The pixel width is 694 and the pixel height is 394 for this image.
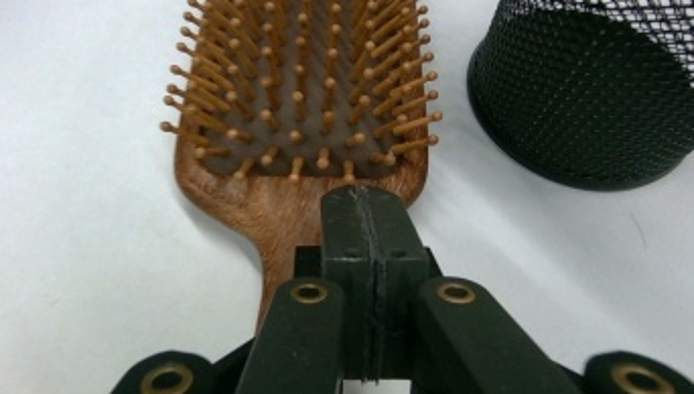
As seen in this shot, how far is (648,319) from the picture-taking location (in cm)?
13.9

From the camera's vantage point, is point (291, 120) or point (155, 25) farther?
point (155, 25)

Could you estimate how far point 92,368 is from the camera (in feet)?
0.400

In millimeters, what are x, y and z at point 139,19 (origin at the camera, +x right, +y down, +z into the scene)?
(-89, -76, 182)

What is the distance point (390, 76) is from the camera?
12.1cm

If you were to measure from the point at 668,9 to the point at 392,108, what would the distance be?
0.065 metres

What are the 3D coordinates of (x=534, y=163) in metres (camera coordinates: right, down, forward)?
(0.065, -0.012, 0.157)

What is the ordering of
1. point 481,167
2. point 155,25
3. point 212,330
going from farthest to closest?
point 155,25 → point 481,167 → point 212,330

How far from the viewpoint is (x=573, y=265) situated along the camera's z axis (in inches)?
5.73

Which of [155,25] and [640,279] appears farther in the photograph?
[155,25]

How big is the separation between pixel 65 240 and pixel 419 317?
0.124m

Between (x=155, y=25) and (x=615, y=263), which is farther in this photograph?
(x=155, y=25)

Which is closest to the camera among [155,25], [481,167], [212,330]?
[212,330]

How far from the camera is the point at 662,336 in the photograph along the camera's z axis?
13.7 centimetres

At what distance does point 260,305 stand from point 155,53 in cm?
11.4

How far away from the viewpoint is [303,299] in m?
0.066

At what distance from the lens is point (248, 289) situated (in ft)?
0.444

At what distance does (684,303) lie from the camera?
14.2 centimetres

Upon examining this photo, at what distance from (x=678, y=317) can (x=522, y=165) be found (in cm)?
6.5

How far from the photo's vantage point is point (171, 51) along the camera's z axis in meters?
0.175

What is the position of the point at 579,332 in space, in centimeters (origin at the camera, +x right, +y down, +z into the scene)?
(6.9, 4.0, 13.6)

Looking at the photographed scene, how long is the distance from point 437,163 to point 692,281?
87mm

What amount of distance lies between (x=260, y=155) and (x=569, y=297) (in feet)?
0.346
